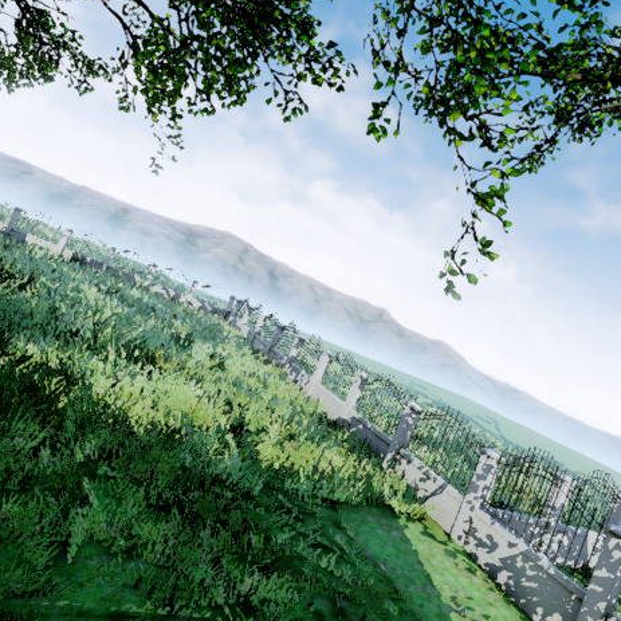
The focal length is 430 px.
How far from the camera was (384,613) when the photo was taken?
21.5 ft

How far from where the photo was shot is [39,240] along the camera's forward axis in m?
30.5

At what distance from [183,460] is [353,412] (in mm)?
8826

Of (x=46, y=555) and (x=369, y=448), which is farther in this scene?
(x=369, y=448)

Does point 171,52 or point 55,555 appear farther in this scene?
point 171,52

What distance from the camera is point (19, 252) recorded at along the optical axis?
23821mm

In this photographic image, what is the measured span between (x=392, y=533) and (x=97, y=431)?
6.30 m

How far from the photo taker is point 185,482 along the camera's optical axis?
7.89 meters

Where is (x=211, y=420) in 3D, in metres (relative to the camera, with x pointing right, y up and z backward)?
(-2.35, -2.63, -10.81)

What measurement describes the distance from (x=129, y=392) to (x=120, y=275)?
23719 mm

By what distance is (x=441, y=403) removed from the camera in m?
51.9

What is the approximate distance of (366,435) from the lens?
14.8 meters

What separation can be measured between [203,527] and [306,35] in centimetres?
1087

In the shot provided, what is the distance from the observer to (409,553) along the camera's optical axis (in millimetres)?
8801

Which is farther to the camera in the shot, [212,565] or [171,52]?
[171,52]

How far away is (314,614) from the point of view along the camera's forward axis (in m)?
5.96

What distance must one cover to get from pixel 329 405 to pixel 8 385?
36.6 ft

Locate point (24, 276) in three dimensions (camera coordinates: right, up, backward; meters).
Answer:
(-11.88, 1.48, -19.02)

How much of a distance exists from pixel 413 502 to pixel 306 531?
461cm

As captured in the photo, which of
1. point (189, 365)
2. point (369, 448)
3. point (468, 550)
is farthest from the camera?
point (189, 365)

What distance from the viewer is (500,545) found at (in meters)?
9.43

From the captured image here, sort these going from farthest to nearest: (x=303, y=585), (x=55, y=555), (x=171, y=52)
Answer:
(x=171, y=52) > (x=303, y=585) > (x=55, y=555)

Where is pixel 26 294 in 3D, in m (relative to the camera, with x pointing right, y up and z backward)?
(-9.31, 0.59, -15.02)
